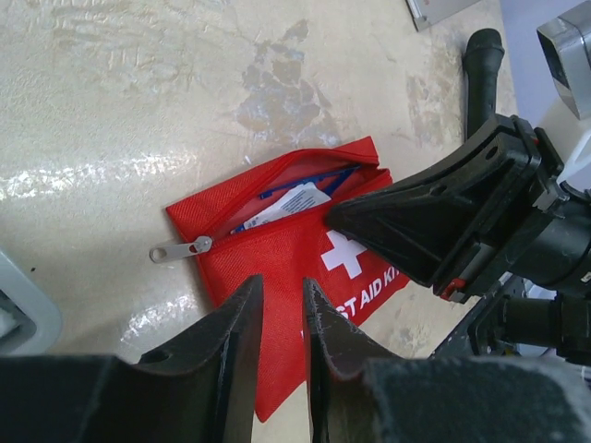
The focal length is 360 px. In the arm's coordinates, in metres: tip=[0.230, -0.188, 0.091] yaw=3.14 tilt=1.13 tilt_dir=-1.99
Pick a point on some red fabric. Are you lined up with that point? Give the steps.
Red fabric: pixel (283, 249)
Spot straight below the gripper: (204, 280)
Offset right in the picture ≈ 0.041 m
Offset up in the picture ≈ 0.018 m
Picture right, in the arm's axes = (cos(yaw), sin(yaw)) = (cos(3.14), sin(3.14)) = (-1.000, 0.002)
Picture up, in the arm's axes = (-sin(yaw), cos(yaw)) = (-0.002, -1.000)
Move = offset right * picture right + offset up * picture up = 0.041 * (-1.000, 0.002) + 0.018 * (-0.002, -1.000) = (-0.041, -0.018) m
Goal = tip + move = (0.230, -0.188) + (-0.041, -0.018) = (0.189, -0.206) m
Length of the move = sqrt((-0.041)^2 + (-0.018)^2) = 0.045 m
Lined up (within 0.02 m)? 0.045 >= 0.02, so no
